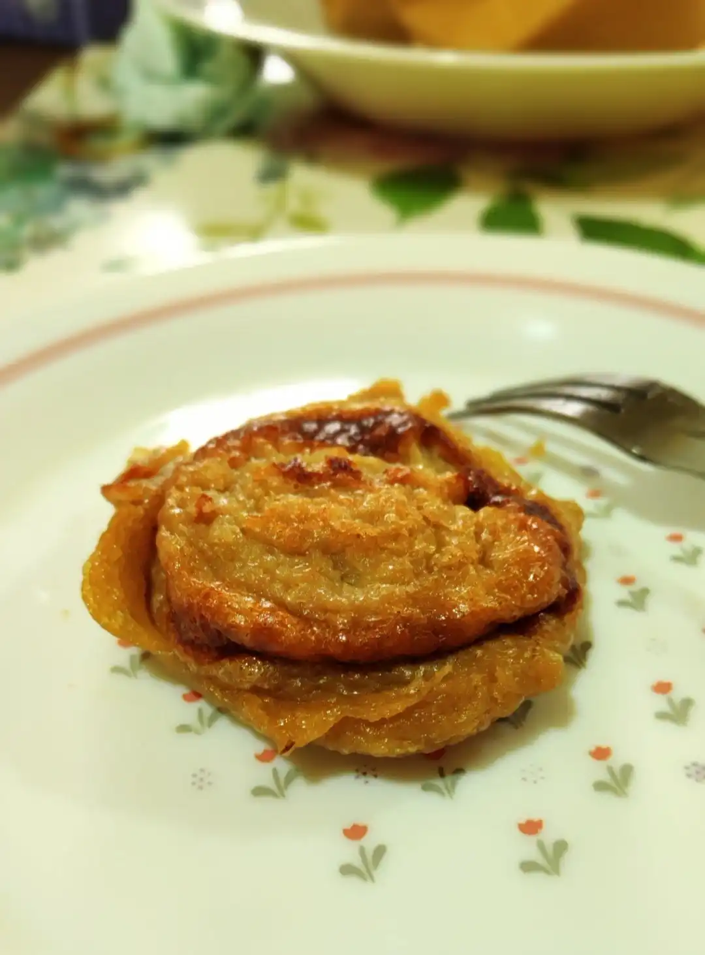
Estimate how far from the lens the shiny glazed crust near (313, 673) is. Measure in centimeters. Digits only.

20.1

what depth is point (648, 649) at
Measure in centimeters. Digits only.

20.9

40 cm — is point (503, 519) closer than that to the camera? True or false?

true

